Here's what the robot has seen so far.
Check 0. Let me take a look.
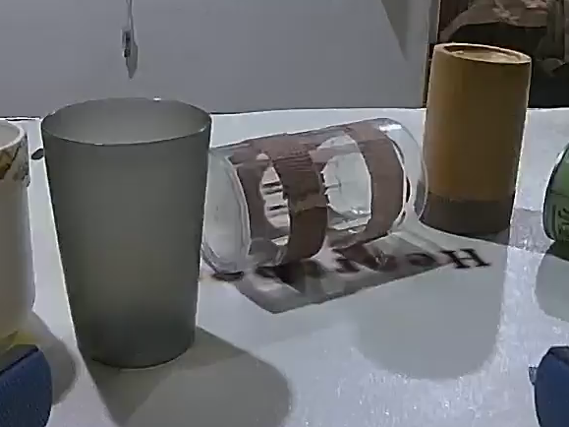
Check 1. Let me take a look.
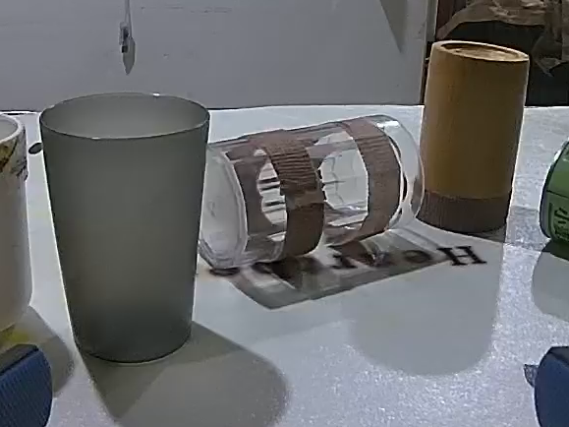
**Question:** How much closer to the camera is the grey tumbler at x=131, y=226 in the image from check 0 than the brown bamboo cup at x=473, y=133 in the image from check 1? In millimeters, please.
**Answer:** 170 mm

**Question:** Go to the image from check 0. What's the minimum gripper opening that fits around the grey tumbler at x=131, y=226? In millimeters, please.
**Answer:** approximately 64 mm

